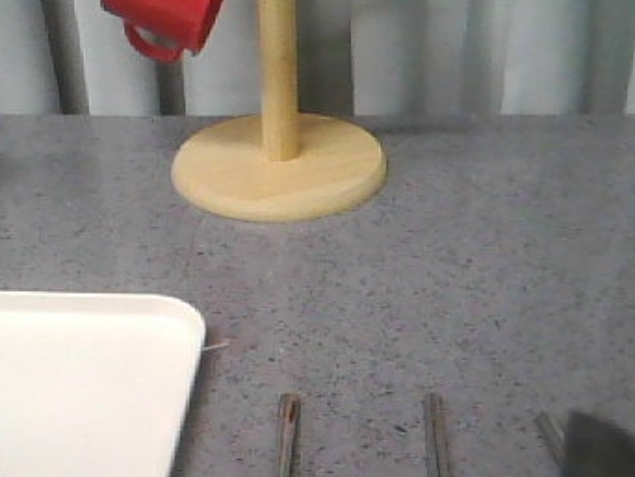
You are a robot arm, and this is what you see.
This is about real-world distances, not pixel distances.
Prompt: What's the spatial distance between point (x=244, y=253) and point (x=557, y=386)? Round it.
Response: roughly 20 cm

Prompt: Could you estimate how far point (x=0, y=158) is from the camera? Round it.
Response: roughly 67 cm

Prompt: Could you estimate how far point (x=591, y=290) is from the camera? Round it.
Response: roughly 51 cm

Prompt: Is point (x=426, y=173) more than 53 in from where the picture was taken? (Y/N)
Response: N

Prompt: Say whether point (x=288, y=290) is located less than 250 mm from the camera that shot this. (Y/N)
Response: N

